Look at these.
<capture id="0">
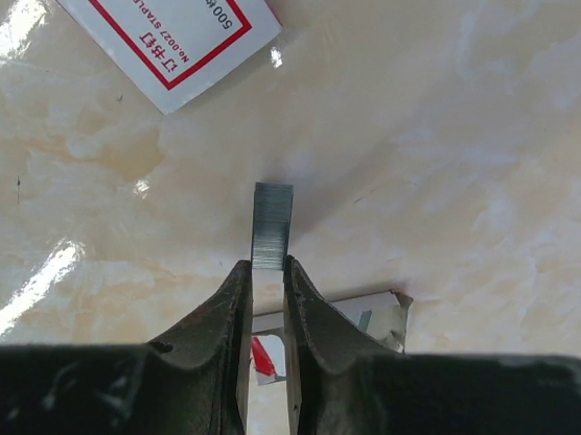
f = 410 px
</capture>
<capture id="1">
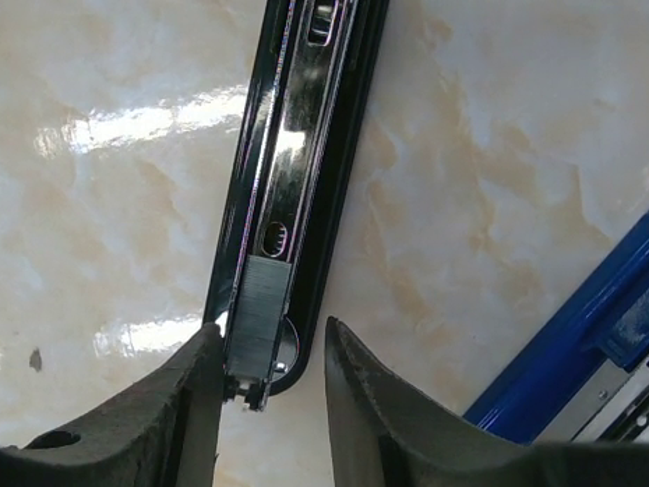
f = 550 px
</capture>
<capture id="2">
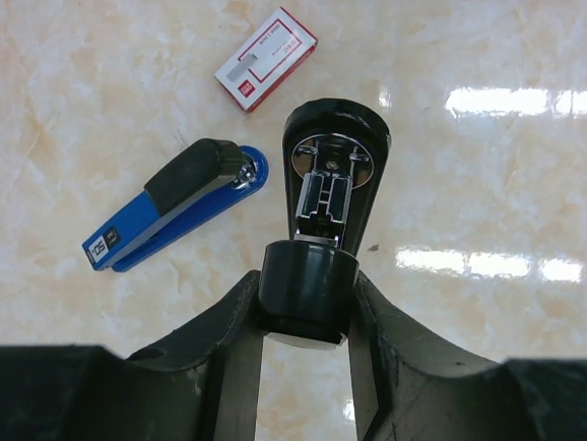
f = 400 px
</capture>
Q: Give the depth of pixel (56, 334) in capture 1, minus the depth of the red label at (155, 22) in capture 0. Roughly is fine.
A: 9 cm
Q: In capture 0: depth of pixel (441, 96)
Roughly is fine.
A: 13 cm
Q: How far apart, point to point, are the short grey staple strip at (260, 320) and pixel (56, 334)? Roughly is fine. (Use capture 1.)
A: 8 cm
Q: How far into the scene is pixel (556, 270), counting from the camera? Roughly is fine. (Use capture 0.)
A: 20 cm
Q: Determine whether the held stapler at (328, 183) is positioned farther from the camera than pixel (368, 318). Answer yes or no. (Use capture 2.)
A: yes
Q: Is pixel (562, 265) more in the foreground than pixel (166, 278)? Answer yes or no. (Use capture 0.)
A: no
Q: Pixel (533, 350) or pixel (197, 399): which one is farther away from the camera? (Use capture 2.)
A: pixel (533, 350)
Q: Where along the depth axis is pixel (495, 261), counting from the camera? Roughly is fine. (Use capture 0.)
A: 19 cm
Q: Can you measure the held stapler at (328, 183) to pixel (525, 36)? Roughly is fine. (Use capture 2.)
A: 24 cm
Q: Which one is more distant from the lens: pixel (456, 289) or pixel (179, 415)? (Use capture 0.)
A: pixel (456, 289)
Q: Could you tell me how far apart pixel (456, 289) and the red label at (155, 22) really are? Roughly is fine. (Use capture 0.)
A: 17 cm
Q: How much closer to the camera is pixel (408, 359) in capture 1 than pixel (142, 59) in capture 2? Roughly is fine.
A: 15 cm
